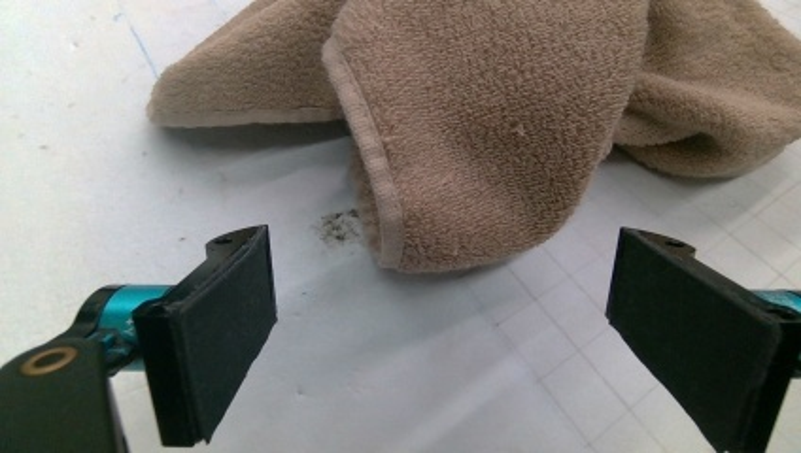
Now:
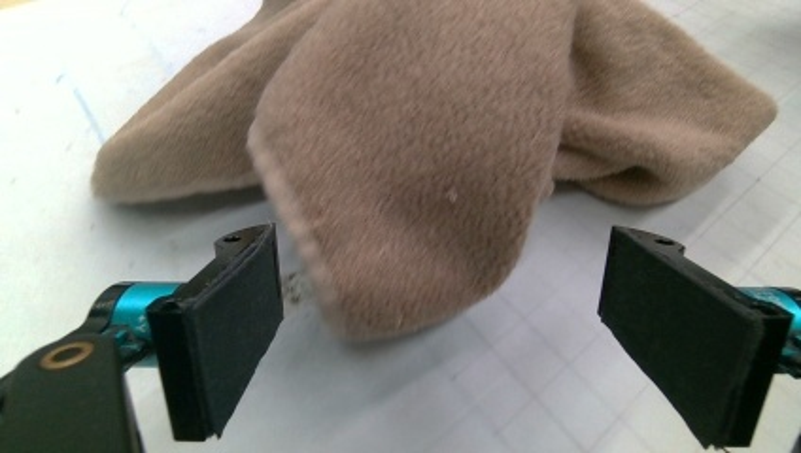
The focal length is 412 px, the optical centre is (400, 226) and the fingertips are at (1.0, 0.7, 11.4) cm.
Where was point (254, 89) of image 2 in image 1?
[320, 22]
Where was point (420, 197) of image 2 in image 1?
[487, 130]
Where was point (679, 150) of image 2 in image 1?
[747, 116]
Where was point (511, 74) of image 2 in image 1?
[591, 12]
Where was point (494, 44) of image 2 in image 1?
out of view
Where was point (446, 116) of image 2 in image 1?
[522, 48]
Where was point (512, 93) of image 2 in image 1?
[591, 31]
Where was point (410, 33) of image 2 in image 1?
out of view
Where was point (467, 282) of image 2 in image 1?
[523, 224]
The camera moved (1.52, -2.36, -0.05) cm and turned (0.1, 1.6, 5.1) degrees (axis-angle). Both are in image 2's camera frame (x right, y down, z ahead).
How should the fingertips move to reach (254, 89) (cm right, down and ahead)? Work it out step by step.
In image 1: (320, 22)
Lens distortion: small
Without the rotation = (320, 22) rotated by (-0.1, -1.6, -5.1) degrees = (290, 30)
Shift in y = 30 − 89 = -59 px
Pixels from centre = 30 − 226 = -196 px
Depth = (focal length × move down − pixels from centre × move ahead) ÷ shift = (412 × (-2.36) − (-196) × (-0.05)) ÷ (-59) = (-972.32 − 9.8) ÷ (-59) = -982.12 ÷ (-59) = 16.6 cm
Right of the camera = (x − centre x) × depth ÷ focal length = (254 − 400) × 16.6 ÷ 412 = -5.9 cm
Down from the camera = (y − centre y) × depth ÷ focal length = (89 − 226) × 16.6 ÷ 412 = -5.5 cm
Offset = (right, down, depth) − fingertips = (-5.9, -5.5, 16.6) − (1.0, 0.7, 11.4) = (-6.9, -6.2, 5.2) cm
Is that point where the fingertips would close? no
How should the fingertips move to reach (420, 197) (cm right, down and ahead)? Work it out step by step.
In image 1: (487, 130)
Lens distortion: small
Without the rotation = (487, 130) rotated by (-0.1, -1.6, -5.1) degrees = (466, 124)
Shift in y = 124 − 197 = -73 px
Pixels from centre = 124 − 226 = -102 px
Depth = (focal length × move down − pixels from centre × move ahead) ÷ shift = (412 × (-2.36) − (-102) × (-0.05)) ÷ (-73) = (-972.32 − 5.1) ÷ (-73) = -977.42 ÷ (-73) = 13.4 cm
Right of the camera = (x − centre x) × depth ÷ focal length = (420 − 400) × 13.4 ÷ 412 = 0.7 cm
Down from the camera = (y − centre y) × depth ÷ focal length = (197 − 226) × 13.4 ÷ 412 = -0.9 cm
Offset = (right, down, depth) − fingertips = (0.7, -0.9, 13.4) − (1.0, 0.7, 11.4) = (-0.3, -1.6, 2.0) cm
Is that point where the fingertips would close? no
